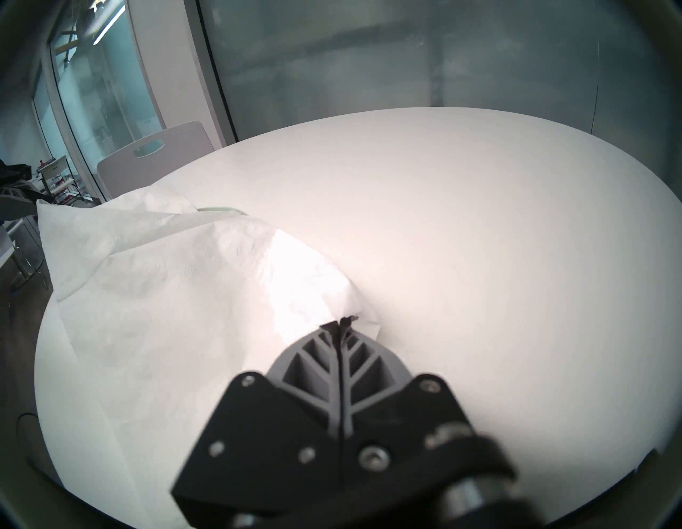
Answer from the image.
I need to know which is nearer the camera, the spot at pixel [454, 235] or the spot at pixel [153, 489].

spot at pixel [153, 489]

I need to know which is nearer the camera, the spot at pixel [160, 334] or the spot at pixel [155, 56].

spot at pixel [160, 334]

I need to know which is nearer the camera, the spot at pixel [252, 240] or the spot at pixel [344, 254].

spot at pixel [252, 240]

The spot at pixel [202, 68] — depth? Give it in mm. Number only.

995

The spot at pixel [454, 235] to the spot at pixel [202, 68], how far? Give it in mm. Number only.

1328

How much distance lies between the spot at pixel [155, 56] and the spot at pixel [153, 489], point to point? Give it in mm. Number only.

1706

